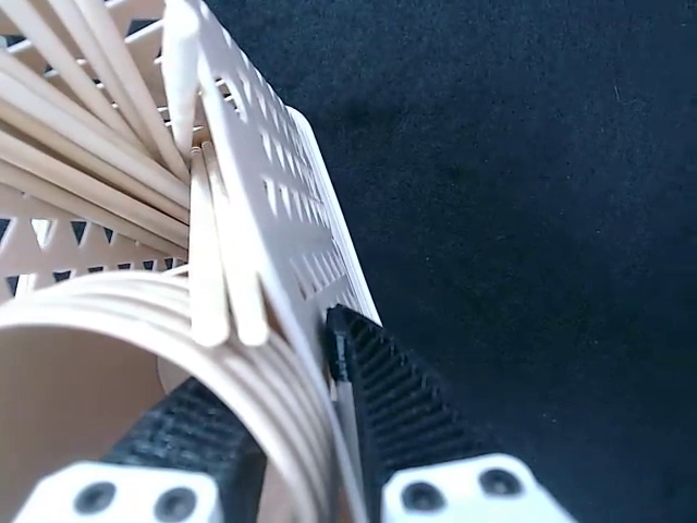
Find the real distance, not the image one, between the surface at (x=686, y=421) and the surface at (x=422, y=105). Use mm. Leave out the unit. 175
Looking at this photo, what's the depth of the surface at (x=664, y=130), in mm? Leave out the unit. 197
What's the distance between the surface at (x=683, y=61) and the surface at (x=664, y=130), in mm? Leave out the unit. 27
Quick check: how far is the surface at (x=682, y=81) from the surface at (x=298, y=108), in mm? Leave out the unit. 152
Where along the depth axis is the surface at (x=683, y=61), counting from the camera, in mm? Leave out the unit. 193
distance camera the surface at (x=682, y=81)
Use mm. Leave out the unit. 194
